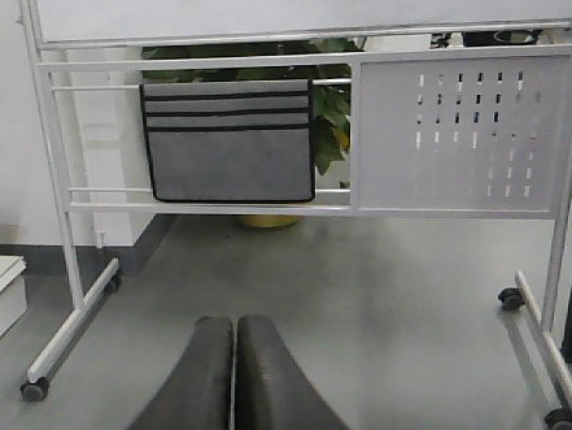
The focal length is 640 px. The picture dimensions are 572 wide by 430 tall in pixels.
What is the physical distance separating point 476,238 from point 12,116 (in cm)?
157.7

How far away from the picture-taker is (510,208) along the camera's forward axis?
53.35 inches

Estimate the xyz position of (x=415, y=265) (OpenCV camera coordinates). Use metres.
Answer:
(0.412, 0.163, 2.099)

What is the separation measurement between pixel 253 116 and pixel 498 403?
2.778 feet

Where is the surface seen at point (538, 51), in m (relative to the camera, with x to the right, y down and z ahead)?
(0.468, -0.305, 1.237)

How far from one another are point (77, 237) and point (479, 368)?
4.127 feet

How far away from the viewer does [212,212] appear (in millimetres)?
1556

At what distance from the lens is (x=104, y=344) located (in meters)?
1.744

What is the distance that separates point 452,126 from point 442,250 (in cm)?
89.1

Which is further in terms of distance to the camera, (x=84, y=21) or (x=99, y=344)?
(x=99, y=344)

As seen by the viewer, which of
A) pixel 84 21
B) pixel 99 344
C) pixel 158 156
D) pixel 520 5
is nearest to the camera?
pixel 520 5

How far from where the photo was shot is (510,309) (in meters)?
1.841

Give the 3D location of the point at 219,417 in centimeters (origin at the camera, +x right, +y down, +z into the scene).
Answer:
(-0.9, 2.6, 8.4)

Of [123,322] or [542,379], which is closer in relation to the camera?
[542,379]

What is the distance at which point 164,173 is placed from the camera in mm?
1536

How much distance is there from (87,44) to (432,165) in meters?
0.827

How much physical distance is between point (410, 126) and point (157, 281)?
1.020m

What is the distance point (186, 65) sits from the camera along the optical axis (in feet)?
4.671

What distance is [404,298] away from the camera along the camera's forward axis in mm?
1918

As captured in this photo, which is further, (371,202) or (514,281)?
(514,281)

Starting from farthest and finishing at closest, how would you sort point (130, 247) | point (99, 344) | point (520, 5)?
point (130, 247) → point (99, 344) → point (520, 5)

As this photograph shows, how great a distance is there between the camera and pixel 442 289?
1965 mm

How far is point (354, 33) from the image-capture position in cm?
134.4
